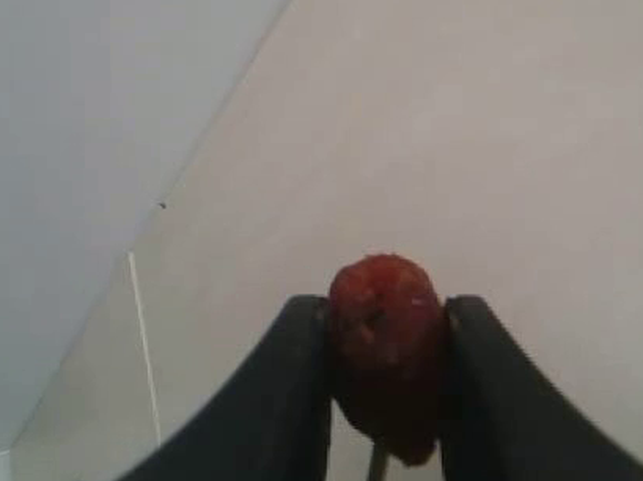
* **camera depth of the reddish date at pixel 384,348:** 10 centimetres
